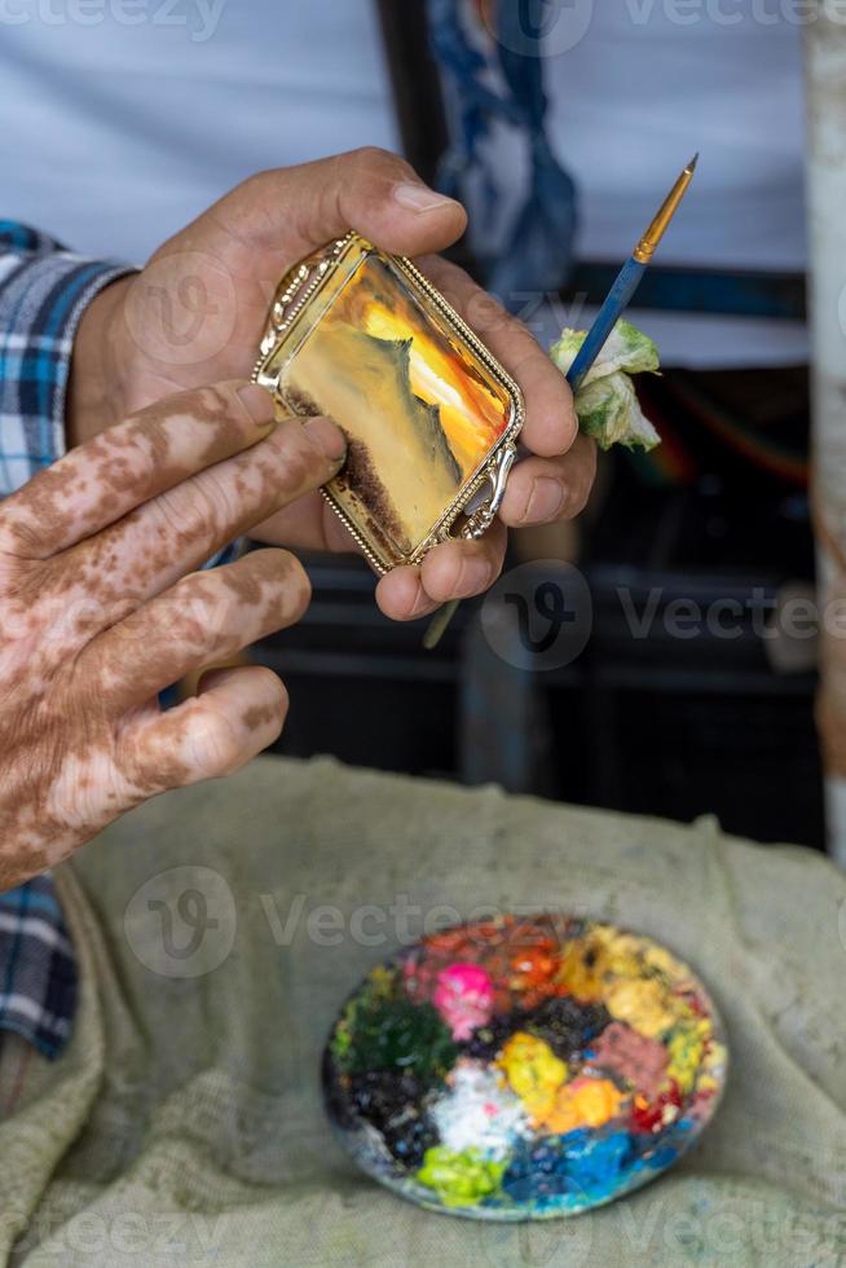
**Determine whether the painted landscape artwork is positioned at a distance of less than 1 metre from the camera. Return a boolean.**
true

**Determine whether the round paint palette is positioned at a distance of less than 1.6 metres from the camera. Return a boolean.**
true

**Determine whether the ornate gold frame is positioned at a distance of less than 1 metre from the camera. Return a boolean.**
true

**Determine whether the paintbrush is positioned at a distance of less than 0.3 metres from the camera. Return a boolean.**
false

